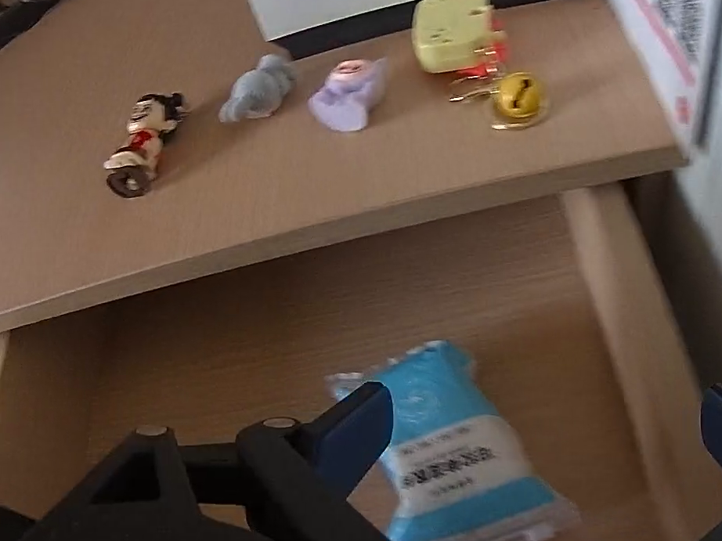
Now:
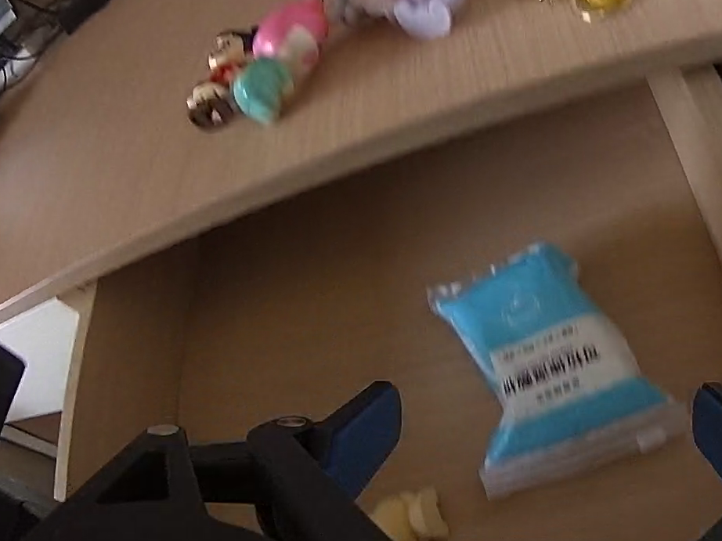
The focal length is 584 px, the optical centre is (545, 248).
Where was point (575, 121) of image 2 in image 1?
[480, 212]
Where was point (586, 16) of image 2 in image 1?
[499, 126]
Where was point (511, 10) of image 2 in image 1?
[426, 112]
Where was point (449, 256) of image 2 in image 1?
[350, 340]
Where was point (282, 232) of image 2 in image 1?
[188, 296]
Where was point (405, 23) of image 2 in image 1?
[321, 115]
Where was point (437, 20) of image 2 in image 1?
[353, 115]
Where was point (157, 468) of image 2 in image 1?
on the gripper
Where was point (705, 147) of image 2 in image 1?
[604, 262]
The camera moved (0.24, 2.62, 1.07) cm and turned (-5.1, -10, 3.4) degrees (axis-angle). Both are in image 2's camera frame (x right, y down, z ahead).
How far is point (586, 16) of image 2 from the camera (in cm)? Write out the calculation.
In image 1: (499, 126)
Lens distortion: too large to triangulate
Estimated depth: about 25.6 cm
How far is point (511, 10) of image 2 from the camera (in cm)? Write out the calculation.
In image 1: (426, 112)
Lens distortion: too large to triangulate
Estimated depth: about 27.4 cm
